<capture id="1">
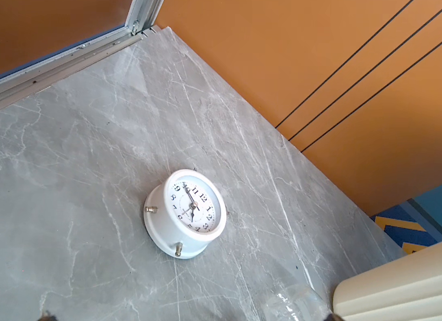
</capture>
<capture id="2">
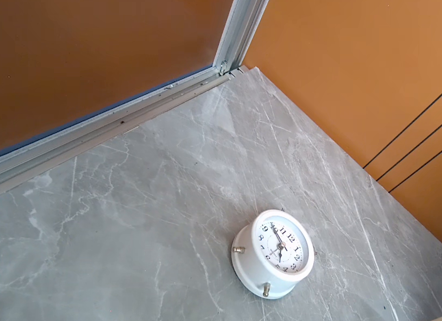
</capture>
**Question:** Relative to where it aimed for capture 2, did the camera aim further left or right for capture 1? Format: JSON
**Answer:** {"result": "right"}

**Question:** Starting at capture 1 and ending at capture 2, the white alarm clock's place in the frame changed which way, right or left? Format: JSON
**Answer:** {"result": "right"}

